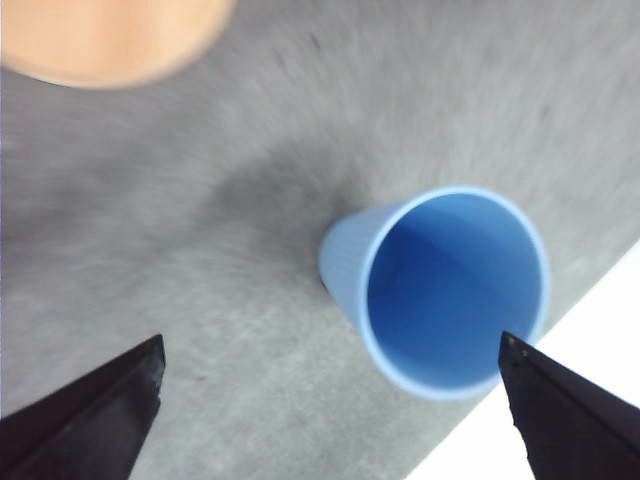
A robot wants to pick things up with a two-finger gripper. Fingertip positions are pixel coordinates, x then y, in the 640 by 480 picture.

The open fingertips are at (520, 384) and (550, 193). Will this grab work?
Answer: No

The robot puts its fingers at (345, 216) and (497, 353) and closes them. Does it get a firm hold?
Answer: Yes

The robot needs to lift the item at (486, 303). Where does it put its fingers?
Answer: [[399, 390], [460, 172]]

